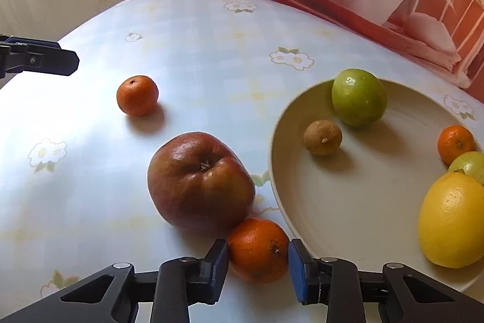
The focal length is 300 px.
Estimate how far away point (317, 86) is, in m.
0.241
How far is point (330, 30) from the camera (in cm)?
34.7
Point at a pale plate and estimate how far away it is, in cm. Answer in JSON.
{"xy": [352, 203], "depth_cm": 20.9}
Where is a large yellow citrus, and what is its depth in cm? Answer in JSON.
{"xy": [455, 218], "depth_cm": 15.5}
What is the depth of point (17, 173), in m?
0.215
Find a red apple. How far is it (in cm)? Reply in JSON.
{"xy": [201, 187], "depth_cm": 15.6}
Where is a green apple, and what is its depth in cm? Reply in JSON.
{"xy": [358, 96], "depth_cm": 21.9}
